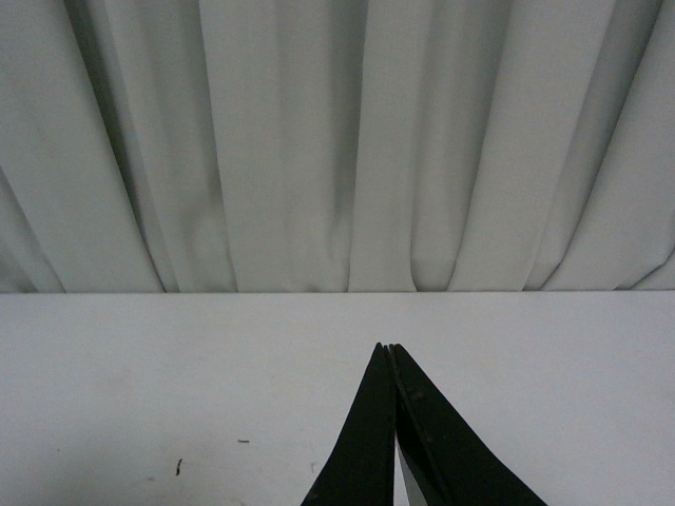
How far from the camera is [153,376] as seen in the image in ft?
1.41

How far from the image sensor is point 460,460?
0.06 meters

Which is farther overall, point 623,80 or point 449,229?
point 449,229

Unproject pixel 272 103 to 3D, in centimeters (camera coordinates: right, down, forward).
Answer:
(-6.0, -14.1, 38.2)

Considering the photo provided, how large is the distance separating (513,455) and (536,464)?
0.02 meters

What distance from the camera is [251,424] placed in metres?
0.38

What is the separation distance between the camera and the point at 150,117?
0.39 metres

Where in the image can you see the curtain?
(315, 138)

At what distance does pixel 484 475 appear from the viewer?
61 mm

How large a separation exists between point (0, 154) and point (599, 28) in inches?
22.20

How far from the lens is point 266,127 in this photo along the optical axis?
0.40 meters

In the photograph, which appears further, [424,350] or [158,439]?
[424,350]

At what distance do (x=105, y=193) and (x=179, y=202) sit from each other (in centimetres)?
7.6

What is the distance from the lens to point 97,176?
43.2 cm

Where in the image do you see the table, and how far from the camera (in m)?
(159, 369), 0.438 m

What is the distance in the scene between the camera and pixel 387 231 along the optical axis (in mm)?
473

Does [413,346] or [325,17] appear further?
[413,346]

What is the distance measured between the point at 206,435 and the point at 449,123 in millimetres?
370

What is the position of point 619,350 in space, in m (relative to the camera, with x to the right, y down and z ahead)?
(0.308, 0.101, 0.454)
